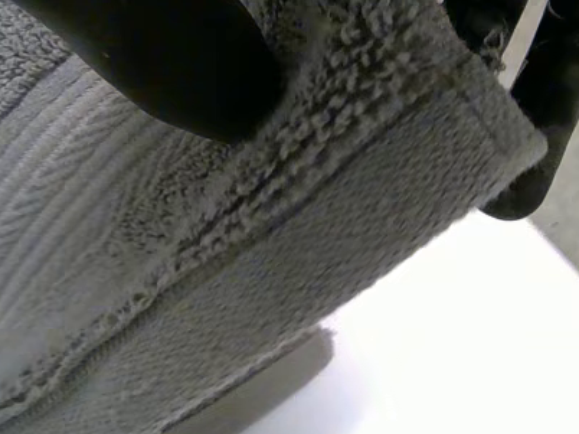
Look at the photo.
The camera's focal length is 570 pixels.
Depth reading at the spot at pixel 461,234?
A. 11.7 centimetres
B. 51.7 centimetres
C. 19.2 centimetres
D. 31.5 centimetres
B
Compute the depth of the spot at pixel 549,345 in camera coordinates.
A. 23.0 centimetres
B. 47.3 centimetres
B
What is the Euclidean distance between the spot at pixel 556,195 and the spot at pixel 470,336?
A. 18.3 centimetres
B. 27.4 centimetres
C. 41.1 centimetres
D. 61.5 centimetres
B
